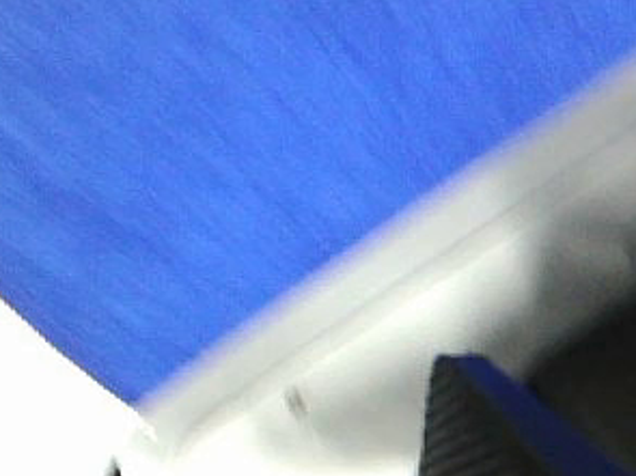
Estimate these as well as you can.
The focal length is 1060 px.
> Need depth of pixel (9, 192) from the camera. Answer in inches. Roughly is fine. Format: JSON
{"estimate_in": 9}
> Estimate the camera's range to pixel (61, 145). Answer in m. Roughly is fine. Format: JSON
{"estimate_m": 0.23}
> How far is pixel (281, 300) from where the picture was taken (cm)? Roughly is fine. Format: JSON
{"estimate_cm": 27}
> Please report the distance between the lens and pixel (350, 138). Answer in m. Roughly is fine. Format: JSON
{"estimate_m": 0.25}
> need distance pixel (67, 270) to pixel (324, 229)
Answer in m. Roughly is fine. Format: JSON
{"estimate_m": 0.06}
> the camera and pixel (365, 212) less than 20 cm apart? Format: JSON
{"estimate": false}
